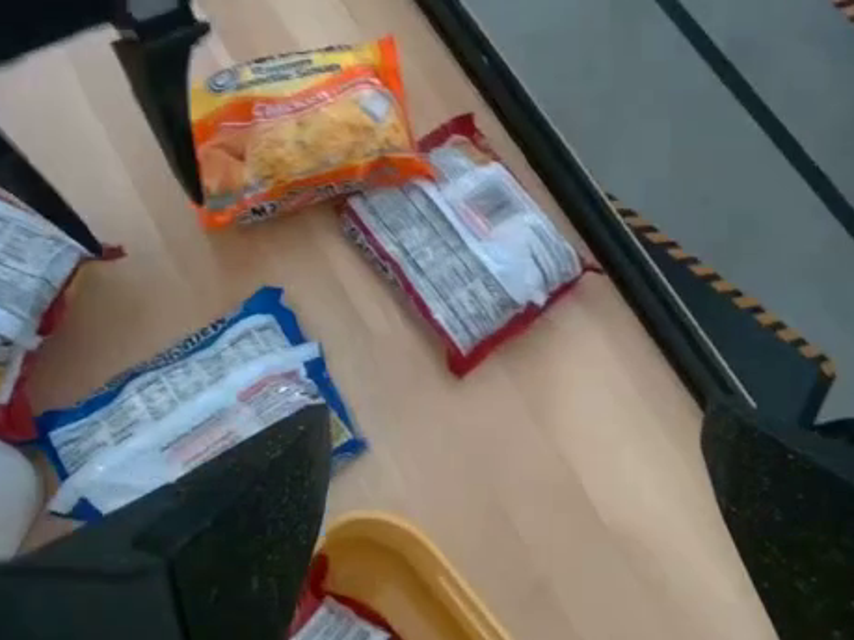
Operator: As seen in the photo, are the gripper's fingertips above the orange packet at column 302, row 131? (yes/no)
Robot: No.
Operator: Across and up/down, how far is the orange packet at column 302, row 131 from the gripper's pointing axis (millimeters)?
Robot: Move the gripper 102 millimeters left and 42 millimeters up.
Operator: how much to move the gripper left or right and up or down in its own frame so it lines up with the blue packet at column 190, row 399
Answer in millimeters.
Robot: The sideways and vertical offset from the gripper's axis to the blue packet at column 190, row 399 is 146 millimeters left and 83 millimeters down.
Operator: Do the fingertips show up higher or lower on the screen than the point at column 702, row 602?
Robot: In the picture, the fingertips appear higher than the point at column 702, row 602.
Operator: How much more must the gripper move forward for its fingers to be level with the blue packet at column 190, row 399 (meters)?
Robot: That'd be 0.179 meters.
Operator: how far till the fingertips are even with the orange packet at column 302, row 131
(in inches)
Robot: About 10.9 inches, forward only.
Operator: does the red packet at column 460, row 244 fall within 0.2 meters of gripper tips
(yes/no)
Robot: no
